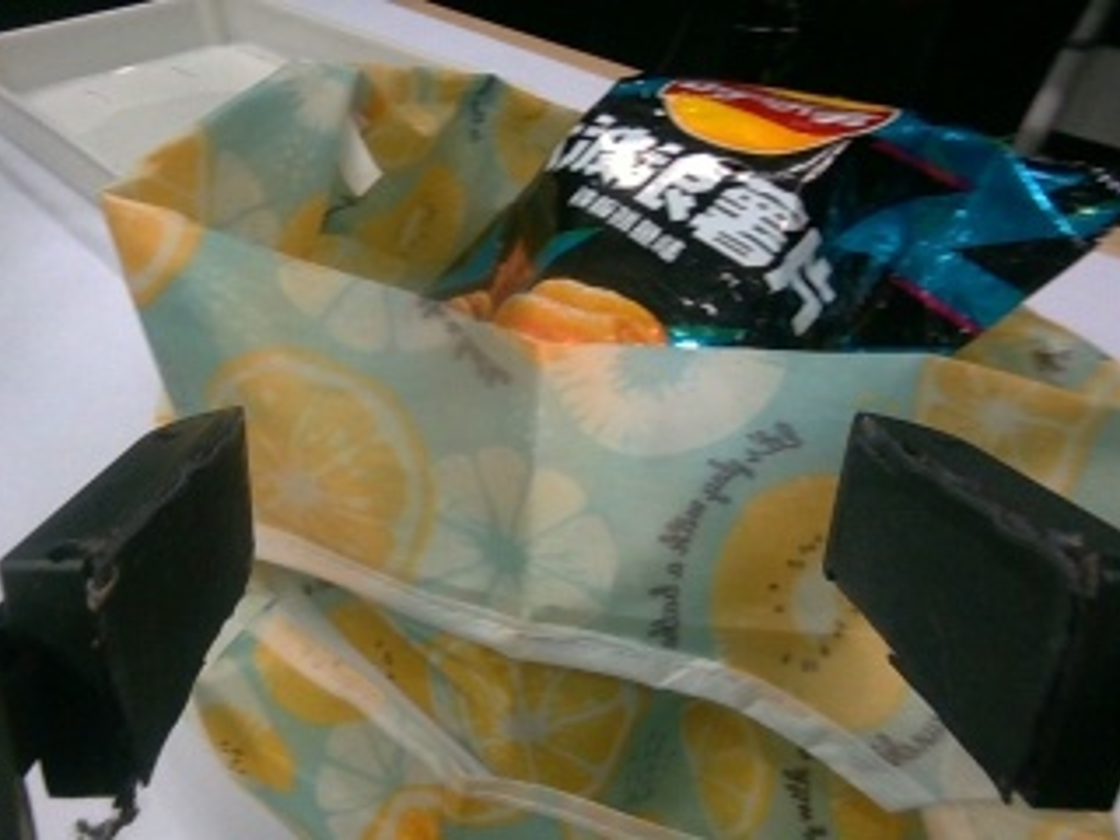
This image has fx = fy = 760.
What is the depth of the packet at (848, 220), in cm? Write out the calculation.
Actual size ≈ 14.4 cm
Edges: (517, 203), (1101, 233)
Apparent size = √((1101 - 517)² + (233 - 203)²) = 585 px
Depth = focal length × actual size / apparent size = 760 × 14.4 / 585 = 18.7 cm
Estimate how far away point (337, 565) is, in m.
0.149
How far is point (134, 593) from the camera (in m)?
0.067
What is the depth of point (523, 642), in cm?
14.1
